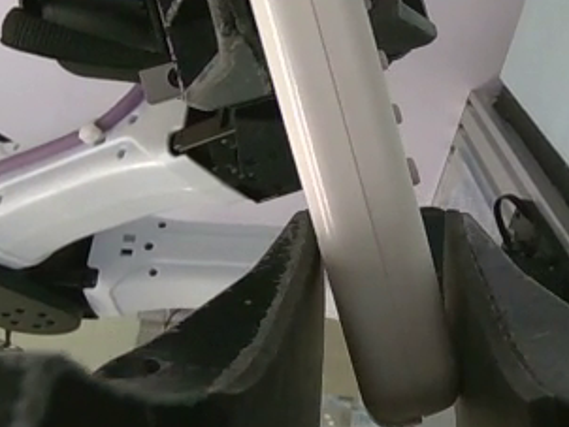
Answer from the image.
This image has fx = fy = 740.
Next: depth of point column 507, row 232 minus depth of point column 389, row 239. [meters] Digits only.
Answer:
0.525
